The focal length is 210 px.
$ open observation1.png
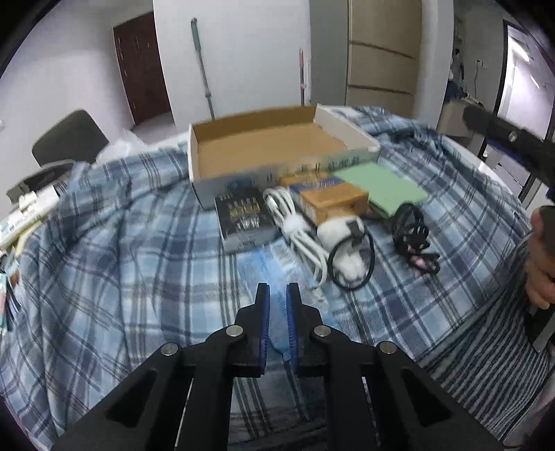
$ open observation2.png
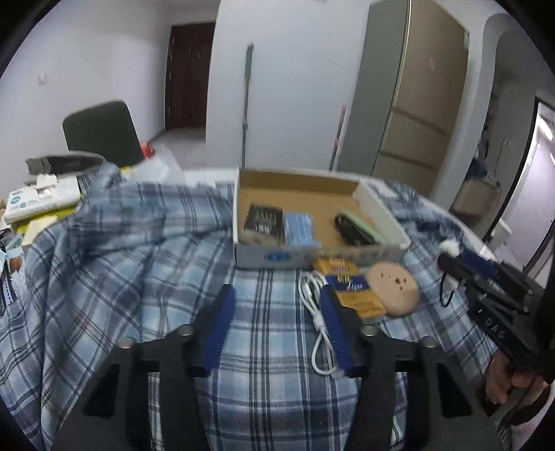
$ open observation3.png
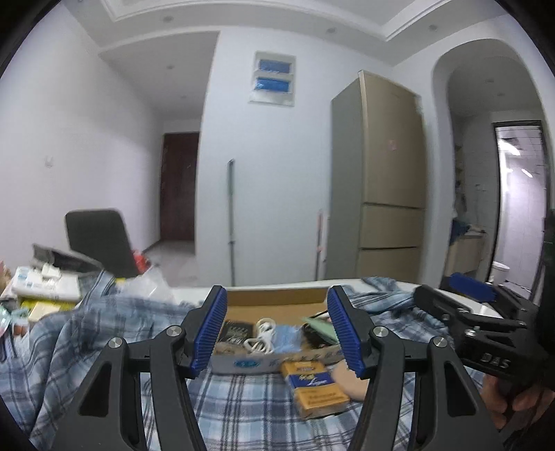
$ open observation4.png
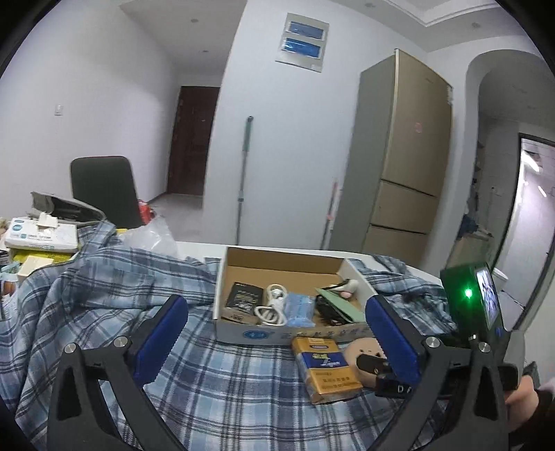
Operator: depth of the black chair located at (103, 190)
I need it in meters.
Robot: From where the picture was taken, the black chair located at (103, 190) is about 0.651 m away.
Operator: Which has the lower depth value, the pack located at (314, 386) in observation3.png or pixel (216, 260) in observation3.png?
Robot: Of the pack located at (314, 386) in observation3.png and pixel (216, 260) in observation3.png, nearest the camera position is the pack located at (314, 386) in observation3.png.
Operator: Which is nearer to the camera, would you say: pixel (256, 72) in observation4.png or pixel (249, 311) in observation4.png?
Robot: Depth-wise, of pixel (256, 72) in observation4.png and pixel (249, 311) in observation4.png, the nearer is pixel (249, 311) in observation4.png.
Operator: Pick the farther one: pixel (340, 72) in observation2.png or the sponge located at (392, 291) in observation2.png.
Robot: From the camera's viewpoint, the farther of pixel (340, 72) in observation2.png and the sponge located at (392, 291) in observation2.png is pixel (340, 72) in observation2.png.
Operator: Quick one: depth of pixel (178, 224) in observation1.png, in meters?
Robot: Pixel (178, 224) in observation1.png appears at a camera distance of 0.219 m.
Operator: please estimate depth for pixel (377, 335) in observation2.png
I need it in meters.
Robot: The camera sees pixel (377, 335) in observation2.png at a depth of 0.069 m.
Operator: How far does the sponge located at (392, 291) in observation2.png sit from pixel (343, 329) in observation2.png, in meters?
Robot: Going straight from pixel (343, 329) in observation2.png to the sponge located at (392, 291) in observation2.png covers 0.184 m.
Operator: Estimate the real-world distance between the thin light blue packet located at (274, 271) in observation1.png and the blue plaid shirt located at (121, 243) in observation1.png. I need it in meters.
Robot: Taking depth into account, the thin light blue packet located at (274, 271) in observation1.png and the blue plaid shirt located at (121, 243) in observation1.png are 0.177 m apart.
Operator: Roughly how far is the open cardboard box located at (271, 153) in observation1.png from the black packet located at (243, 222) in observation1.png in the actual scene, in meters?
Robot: The vector from the open cardboard box located at (271, 153) in observation1.png to the black packet located at (243, 222) in observation1.png has a length of 0.159 m.
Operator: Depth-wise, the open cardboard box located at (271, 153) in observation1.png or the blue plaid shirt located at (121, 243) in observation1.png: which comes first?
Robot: Looking at the open cardboard box located at (271, 153) in observation1.png and the blue plaid shirt located at (121, 243) in observation1.png, the camera sits closer to the blue plaid shirt.
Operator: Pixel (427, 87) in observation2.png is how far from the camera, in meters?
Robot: The picture puts pixel (427, 87) in observation2.png at a depth of 0.697 m.
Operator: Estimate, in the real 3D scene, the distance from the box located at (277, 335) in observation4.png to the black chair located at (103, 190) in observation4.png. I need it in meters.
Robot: The real-world distance between the box located at (277, 335) in observation4.png and the black chair located at (103, 190) in observation4.png is approximately 0.884 m.
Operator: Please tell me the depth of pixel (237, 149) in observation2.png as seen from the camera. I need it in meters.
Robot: In camera coordinates, pixel (237, 149) in observation2.png has a depth of 1.322 m.
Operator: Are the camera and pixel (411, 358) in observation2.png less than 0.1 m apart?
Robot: yep
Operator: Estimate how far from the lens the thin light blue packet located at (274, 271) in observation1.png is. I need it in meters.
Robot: The picture puts the thin light blue packet located at (274, 271) in observation1.png at a depth of 0.162 m.
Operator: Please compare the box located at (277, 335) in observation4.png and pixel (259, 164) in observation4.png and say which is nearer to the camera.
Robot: Between the box located at (277, 335) in observation4.png and pixel (259, 164) in observation4.png, the one closer to the camera is the box located at (277, 335) in observation4.png.
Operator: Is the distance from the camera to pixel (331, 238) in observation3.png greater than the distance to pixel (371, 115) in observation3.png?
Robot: yep
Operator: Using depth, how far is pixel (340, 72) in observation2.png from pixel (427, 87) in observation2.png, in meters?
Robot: Pixel (340, 72) in observation2.png and pixel (427, 87) in observation2.png sit about 0.590 m from each other.
